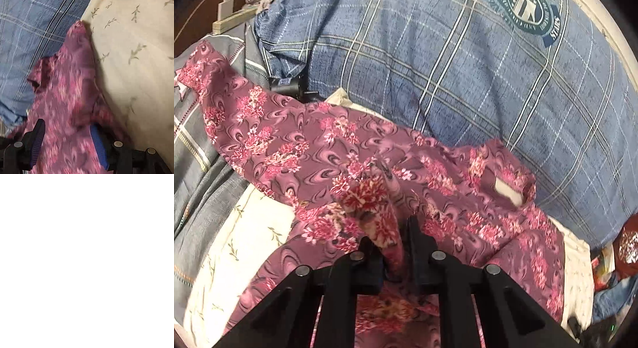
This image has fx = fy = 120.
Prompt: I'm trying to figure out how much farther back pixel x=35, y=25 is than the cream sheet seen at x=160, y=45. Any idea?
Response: ~16.4 cm.

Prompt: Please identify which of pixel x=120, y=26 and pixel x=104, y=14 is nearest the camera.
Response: Pixel x=120, y=26.

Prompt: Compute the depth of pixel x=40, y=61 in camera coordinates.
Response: ~31.7 cm.

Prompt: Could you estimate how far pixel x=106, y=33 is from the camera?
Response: ~15.4 cm.

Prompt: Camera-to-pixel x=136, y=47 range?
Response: ~10.3 cm.

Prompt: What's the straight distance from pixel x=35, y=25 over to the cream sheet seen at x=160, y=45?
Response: ~27.5 cm.

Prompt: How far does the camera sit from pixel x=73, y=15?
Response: ~23.2 cm.

